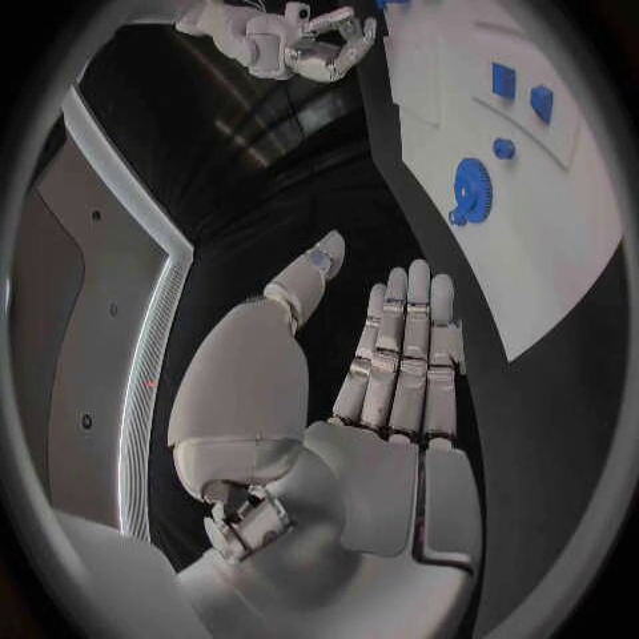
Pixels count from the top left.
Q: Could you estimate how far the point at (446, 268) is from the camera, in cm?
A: 28.4 cm
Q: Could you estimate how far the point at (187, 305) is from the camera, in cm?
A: 115.7 cm
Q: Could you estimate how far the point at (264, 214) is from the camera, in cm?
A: 118.8 cm
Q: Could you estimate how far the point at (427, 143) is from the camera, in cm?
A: 19.6 cm
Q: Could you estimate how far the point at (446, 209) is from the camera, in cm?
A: 21.9 cm
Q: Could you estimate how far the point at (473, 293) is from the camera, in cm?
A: 20.5 cm
